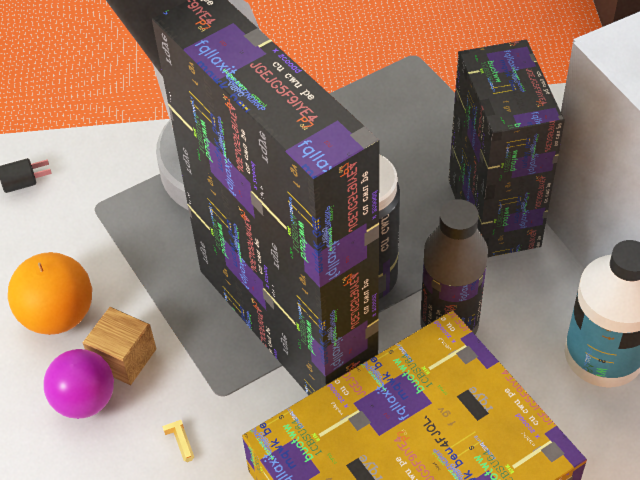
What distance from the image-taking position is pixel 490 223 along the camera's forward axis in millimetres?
1045

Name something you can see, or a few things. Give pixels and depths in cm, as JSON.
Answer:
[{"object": "ball", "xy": [78, 383], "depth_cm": 96.0}, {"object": "charger", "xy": [21, 174], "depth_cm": 114.4}]

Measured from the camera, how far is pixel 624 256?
0.91m

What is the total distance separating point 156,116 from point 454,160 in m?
1.48

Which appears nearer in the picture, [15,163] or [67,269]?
[67,269]

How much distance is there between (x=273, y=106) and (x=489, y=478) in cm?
32.3

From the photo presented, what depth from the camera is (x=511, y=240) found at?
3.515 ft

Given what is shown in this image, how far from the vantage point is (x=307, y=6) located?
268.2 cm

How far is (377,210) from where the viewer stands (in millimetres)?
824

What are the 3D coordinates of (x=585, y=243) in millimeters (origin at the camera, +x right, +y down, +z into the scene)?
(234, 3, 1053)

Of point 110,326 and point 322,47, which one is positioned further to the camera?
point 322,47

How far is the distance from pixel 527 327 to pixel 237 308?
254 mm

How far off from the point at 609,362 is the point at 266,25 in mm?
1808

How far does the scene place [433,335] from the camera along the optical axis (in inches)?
37.99

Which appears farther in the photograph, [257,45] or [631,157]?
[631,157]

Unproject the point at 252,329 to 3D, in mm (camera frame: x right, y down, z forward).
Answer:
(-59, 78, 1042)

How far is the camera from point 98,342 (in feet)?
3.27

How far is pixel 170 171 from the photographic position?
3.661ft
